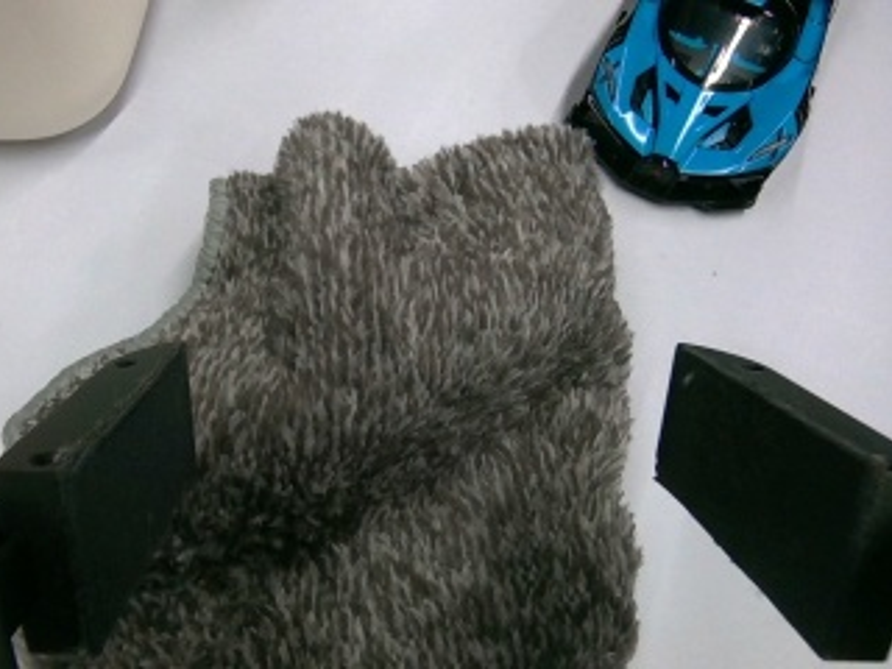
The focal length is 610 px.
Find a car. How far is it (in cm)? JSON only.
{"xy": [709, 90], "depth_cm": 19.2}
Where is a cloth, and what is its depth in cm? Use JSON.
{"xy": [411, 405], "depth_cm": 11.3}
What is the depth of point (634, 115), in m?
0.191
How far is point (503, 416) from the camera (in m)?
0.133
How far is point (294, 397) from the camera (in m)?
0.112
